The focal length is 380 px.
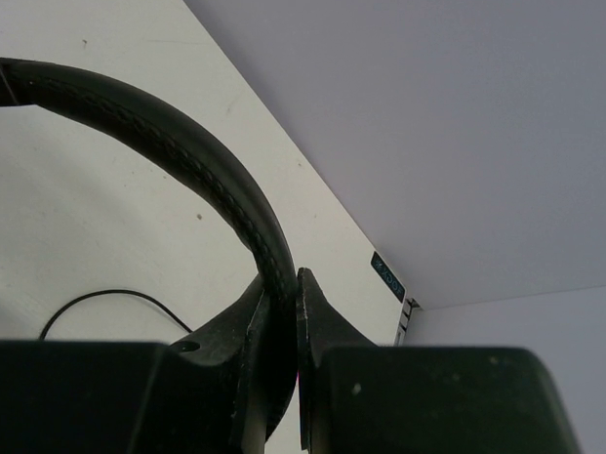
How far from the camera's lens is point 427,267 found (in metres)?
0.67

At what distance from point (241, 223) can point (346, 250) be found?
522 millimetres

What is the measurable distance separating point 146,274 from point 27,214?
0.359 ft

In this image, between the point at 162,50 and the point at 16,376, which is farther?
the point at 162,50

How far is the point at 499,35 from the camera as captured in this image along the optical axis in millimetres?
401

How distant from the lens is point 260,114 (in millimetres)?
545

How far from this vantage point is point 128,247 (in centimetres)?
36.0

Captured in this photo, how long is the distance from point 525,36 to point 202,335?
455mm

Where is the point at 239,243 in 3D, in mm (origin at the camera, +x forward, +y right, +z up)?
(459, -76, -20)

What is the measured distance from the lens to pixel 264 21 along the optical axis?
0.48 m

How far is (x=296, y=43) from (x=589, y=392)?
579 millimetres

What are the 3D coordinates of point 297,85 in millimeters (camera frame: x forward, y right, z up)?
(526, -8, 194)

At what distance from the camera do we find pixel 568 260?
55.0 cm

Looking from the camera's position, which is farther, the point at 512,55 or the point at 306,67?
the point at 306,67

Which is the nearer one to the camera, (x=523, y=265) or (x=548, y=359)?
(x=548, y=359)

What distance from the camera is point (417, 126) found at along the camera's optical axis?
50.2 cm

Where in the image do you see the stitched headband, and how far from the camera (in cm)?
(201, 156), 9.2 cm

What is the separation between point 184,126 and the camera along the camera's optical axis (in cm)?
9.2
